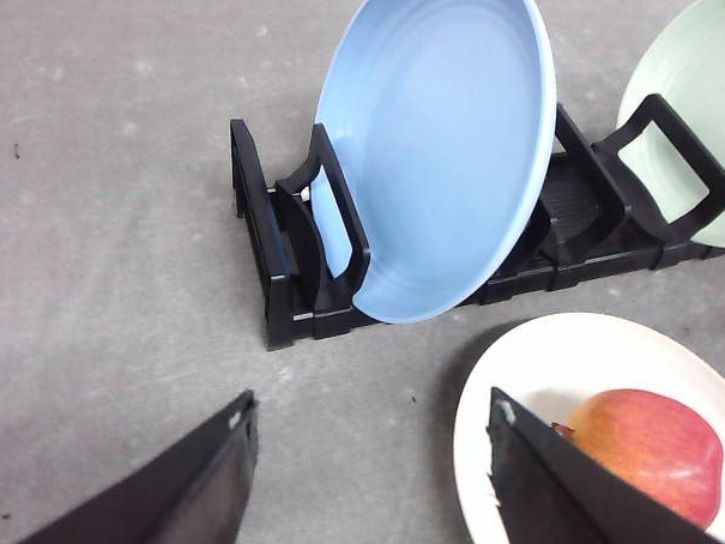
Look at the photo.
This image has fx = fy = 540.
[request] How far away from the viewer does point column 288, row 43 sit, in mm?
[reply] 516 millimeters
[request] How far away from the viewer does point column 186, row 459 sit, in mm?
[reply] 93 millimeters
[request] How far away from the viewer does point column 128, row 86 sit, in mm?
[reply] 450 millimeters
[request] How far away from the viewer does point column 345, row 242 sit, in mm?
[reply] 360 millimeters
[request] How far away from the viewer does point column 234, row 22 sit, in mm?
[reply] 522 millimeters
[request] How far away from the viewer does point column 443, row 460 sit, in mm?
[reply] 318 millimeters
